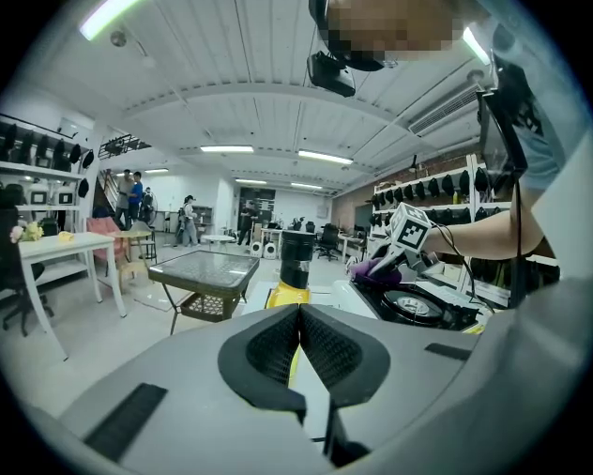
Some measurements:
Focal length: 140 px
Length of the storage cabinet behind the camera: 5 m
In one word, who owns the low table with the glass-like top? Unknown
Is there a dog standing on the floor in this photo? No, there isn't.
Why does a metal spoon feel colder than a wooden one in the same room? Metal conducts heat away from your hand faster than wood does.
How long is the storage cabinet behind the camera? 5 m
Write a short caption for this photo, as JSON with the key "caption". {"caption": "A wide-angle view of a bright workshop with tables, shelves and several people"}
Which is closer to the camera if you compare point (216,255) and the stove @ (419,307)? Should be the stove @ (419,307).
